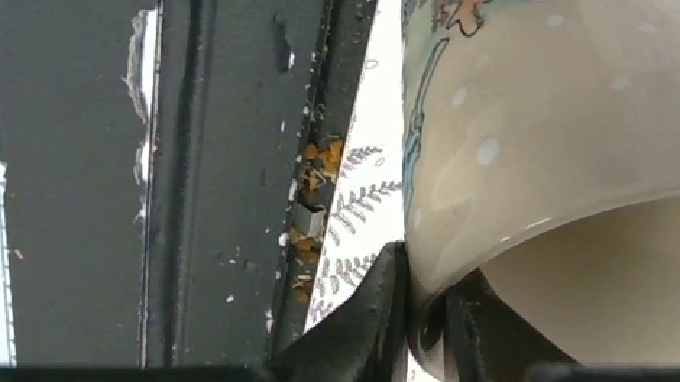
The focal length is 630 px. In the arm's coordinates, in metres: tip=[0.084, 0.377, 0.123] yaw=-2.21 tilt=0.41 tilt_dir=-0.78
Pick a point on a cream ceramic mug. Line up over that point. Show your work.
Cream ceramic mug: pixel (617, 181)
Going straight down, the gripper lands at: (426, 251)
Gap right in the picture: about 0.030 m
Gap up in the picture: about 0.036 m
Picture right, in the arm's axes = (cos(yaw), sin(yaw)) = (cos(-2.21), sin(-2.21)) = (-0.597, -0.803)
Picture up, in the arm's axes = (-sin(yaw), cos(yaw)) = (0.803, -0.597)
Move = gap right * picture right + gap up * picture up = 0.030 * (-0.597, -0.803) + 0.036 * (0.803, -0.597) = (0.011, -0.046) m
Goal = tip + move = (0.084, 0.377) + (0.011, -0.046) = (0.095, 0.331) m
Length of the move = sqrt(0.011^2 + (-0.046)^2) = 0.047 m
Lined up before moving (within 0.02 m)? 0.047 >= 0.02, so no
